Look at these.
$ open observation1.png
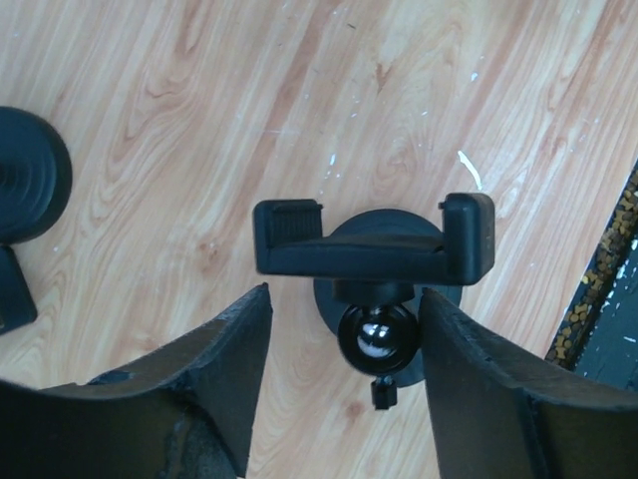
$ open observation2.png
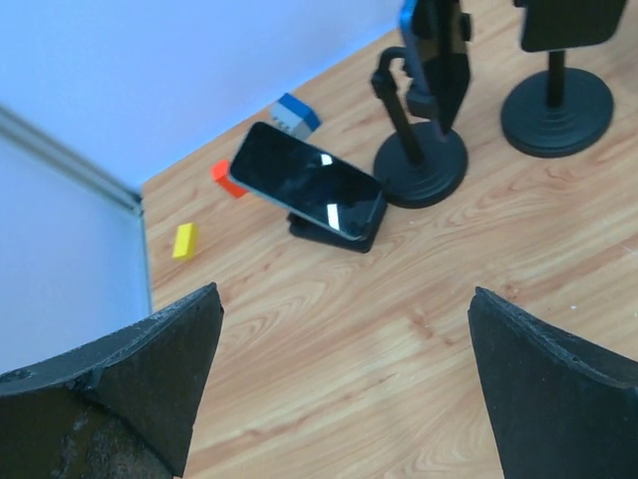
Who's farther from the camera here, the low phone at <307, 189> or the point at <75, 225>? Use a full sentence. As for the low phone at <307, 189> and the point at <75, 225>, the farther away is the point at <75, 225>.
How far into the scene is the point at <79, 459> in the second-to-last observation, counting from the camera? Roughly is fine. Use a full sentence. The z-distance from the camera to the point at <79, 459> in the second-to-last observation is 5 cm.
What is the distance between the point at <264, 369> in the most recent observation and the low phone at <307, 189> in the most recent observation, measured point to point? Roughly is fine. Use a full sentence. The straight-line distance between the point at <264, 369> in the most recent observation and the low phone at <307, 189> in the most recent observation is 21 cm.
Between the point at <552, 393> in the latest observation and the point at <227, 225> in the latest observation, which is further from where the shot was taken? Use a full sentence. Between the point at <552, 393> in the latest observation and the point at <227, 225> in the latest observation, the one that lies farther from the camera is the point at <227, 225> in the latest observation.
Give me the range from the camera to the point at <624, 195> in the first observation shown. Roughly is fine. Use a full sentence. Seen from the camera, the point at <624, 195> in the first observation shown lies at a depth of 32 cm.
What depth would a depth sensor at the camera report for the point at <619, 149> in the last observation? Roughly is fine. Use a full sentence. The distance between the lens and the point at <619, 149> in the last observation is 41 cm.
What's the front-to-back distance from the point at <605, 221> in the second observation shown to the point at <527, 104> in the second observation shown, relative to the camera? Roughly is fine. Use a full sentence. The point at <527, 104> in the second observation shown is farther from the camera than the point at <605, 221> in the second observation shown by 7 cm.
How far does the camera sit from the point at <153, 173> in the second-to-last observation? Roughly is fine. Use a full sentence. The camera is separated from the point at <153, 173> in the second-to-last observation by 36 cm.
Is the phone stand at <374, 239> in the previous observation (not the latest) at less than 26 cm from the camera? yes
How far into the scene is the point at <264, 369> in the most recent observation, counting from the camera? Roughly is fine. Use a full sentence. The depth at the point at <264, 369> in the most recent observation is 48 cm.
